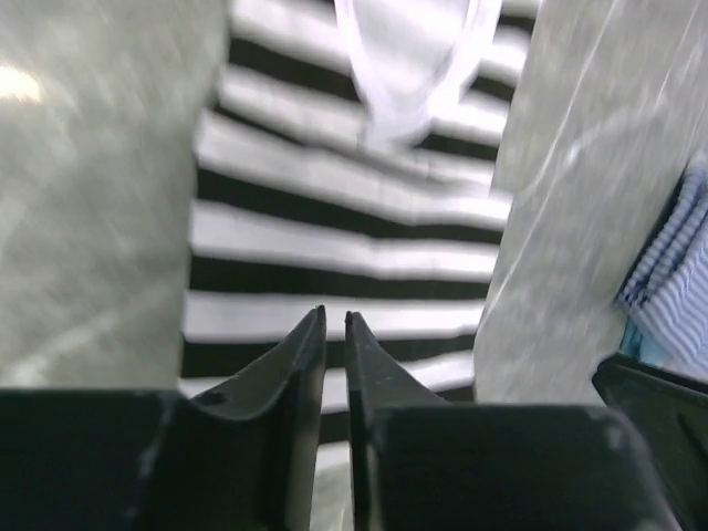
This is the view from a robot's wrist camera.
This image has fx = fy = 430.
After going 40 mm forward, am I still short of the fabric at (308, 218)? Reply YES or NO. YES
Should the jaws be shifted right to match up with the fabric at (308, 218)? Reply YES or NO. NO
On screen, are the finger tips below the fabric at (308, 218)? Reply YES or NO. YES
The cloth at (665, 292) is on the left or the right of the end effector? Right
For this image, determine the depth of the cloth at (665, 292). 421 mm
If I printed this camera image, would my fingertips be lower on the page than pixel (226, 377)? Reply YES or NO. NO
